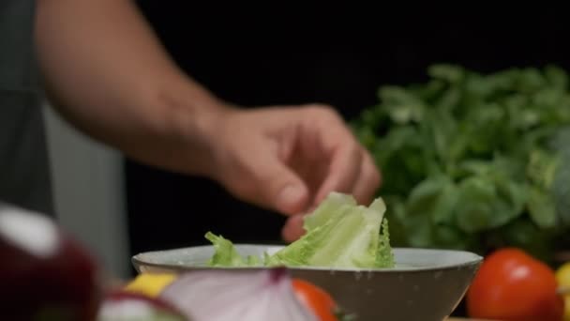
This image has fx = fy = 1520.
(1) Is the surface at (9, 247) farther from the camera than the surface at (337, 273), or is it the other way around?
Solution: surface at (337, 273)
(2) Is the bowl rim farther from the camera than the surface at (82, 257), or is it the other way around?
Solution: bowl rim
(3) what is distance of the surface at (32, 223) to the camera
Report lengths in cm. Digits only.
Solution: 62.8
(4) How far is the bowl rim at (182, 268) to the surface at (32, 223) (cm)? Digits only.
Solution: 26.7
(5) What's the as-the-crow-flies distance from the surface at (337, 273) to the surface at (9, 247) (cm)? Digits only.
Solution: 30.6
